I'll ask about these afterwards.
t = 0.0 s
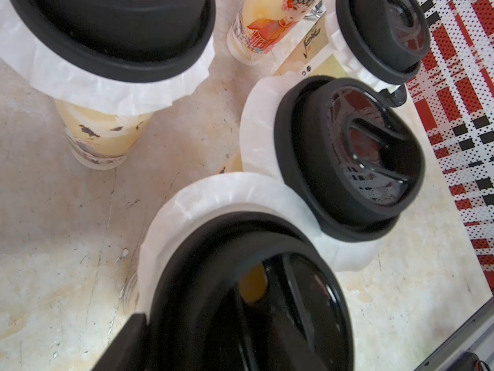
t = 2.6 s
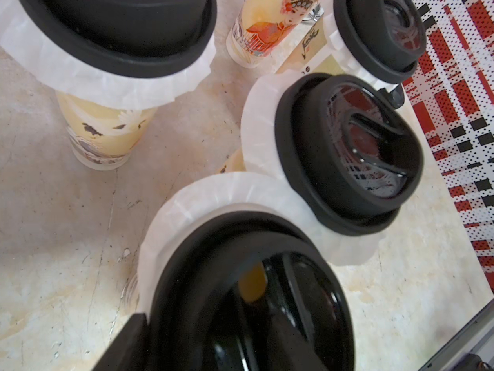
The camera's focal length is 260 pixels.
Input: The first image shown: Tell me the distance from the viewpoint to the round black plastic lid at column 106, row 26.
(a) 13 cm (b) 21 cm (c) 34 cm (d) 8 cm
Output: d
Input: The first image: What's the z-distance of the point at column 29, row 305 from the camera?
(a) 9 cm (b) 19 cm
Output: b
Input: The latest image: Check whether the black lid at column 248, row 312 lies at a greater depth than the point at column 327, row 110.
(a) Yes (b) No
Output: b
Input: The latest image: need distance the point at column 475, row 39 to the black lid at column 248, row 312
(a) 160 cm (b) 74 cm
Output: b
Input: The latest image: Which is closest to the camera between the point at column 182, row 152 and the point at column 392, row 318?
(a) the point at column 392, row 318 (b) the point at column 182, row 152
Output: b
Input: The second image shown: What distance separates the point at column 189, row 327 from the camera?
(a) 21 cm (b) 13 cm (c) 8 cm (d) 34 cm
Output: c
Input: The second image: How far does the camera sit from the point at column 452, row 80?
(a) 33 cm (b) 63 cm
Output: b
